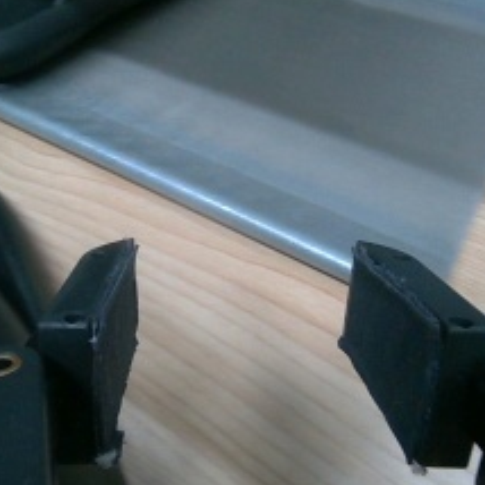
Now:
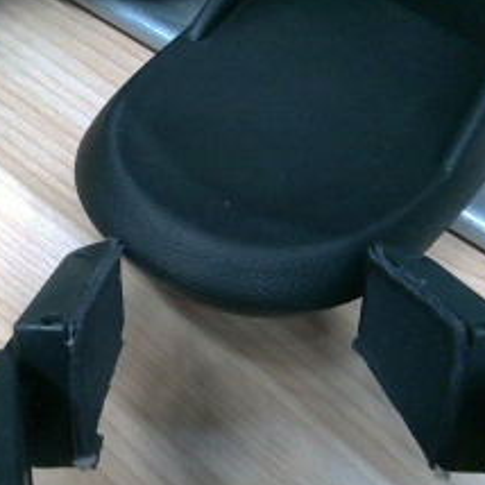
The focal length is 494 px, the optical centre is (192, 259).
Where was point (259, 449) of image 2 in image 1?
hidden
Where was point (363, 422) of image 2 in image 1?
[152, 388]
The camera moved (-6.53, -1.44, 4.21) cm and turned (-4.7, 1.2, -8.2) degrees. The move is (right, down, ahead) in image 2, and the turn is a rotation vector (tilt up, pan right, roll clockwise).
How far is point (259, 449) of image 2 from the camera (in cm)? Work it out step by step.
Same point in image 1: hidden, so can't triangulate
Depth ≈ 11.8 cm
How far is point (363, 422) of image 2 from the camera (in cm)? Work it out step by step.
Same point in image 1: (152, 388)
Lens distortion: small
Without the rotation = (152, 388) rotated by (4.7, -1.2, 8.2) degrees = (128, 338)
Parallax in x = 128 - 363 = -235 px
Pixels from centre = 128 - 192 = -64 px
Depth = (focal length × move right - pixels from centre × move ahead) / parallax = (494 × (-6.53) - (-64) × 4.21) / (-235) = (-3225.82 - (-269.44)) / (-235) = -2956.38 / (-235) = 12.6 cm
